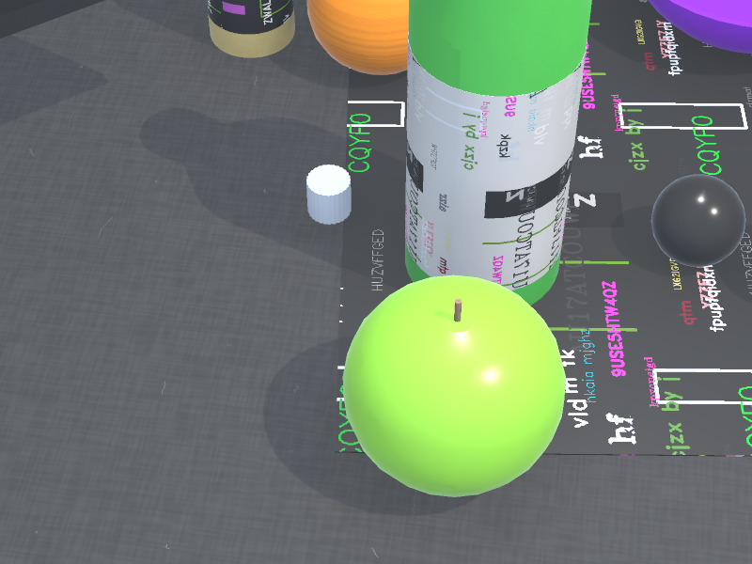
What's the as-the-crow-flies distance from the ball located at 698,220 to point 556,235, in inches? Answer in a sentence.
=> It's about 2.4 inches.
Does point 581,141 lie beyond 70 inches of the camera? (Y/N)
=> N.
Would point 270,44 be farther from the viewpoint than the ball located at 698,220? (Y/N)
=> Y.
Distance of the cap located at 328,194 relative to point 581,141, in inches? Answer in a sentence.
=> My estimate is 5.1 inches.
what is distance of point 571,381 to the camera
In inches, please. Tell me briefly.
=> About 25.6 inches.
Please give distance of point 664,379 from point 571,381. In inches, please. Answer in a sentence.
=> They're about 1.5 inches apart.
